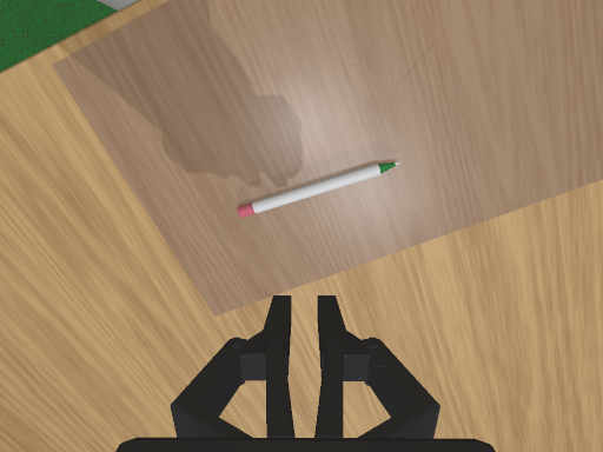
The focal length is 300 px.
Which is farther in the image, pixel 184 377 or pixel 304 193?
pixel 184 377

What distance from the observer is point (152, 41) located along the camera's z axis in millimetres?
224

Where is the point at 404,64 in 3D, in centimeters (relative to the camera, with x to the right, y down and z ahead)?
(7.7, -12.1, 22.7)

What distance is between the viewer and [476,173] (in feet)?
0.846

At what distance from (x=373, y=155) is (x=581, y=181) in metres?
0.180

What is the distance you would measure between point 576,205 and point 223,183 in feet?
1.022

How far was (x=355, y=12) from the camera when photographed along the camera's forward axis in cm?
21.6

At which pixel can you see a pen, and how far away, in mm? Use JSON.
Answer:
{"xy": [315, 188], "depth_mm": 254}

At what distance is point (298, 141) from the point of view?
25.0cm

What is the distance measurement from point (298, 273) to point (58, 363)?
0.299 metres

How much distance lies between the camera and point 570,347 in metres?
0.329

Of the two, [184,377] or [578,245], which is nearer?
[578,245]

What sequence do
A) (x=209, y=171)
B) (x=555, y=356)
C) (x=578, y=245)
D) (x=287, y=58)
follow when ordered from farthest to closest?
1. (x=555, y=356)
2. (x=578, y=245)
3. (x=209, y=171)
4. (x=287, y=58)

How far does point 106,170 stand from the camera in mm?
261

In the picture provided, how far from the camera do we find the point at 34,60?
23.0cm

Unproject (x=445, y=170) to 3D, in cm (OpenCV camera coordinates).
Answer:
(12.2, -4.7, 25.7)

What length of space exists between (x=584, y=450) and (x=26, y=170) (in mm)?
704

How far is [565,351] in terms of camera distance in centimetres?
33.1
